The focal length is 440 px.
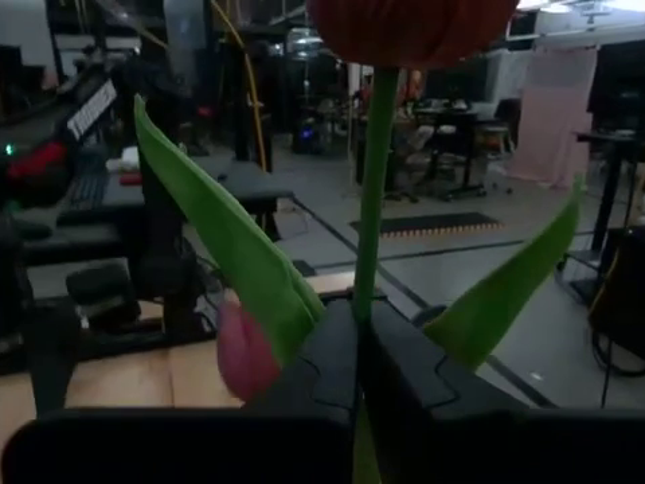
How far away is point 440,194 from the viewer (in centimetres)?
460.9

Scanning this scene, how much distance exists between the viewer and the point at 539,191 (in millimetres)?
4879

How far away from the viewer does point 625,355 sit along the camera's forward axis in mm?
2028

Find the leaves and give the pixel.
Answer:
(235, 242)

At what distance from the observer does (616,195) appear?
2931 millimetres

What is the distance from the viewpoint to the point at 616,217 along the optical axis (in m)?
3.054

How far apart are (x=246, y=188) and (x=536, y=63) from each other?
4866 mm

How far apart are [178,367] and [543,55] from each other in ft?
17.676

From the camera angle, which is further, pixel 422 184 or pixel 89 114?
pixel 422 184

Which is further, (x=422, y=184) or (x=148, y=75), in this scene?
(x=422, y=184)

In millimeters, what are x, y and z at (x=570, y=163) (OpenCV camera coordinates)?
(2750, -872, 4860)

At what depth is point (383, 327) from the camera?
0.088 metres

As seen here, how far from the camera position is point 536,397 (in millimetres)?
1804

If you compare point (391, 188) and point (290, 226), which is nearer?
point (290, 226)

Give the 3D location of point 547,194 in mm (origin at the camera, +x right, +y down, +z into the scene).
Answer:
(2447, -518, 4768)

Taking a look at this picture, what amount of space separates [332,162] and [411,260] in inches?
123.57

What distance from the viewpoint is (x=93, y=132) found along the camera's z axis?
0.459 metres

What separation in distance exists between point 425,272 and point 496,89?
9.712 ft
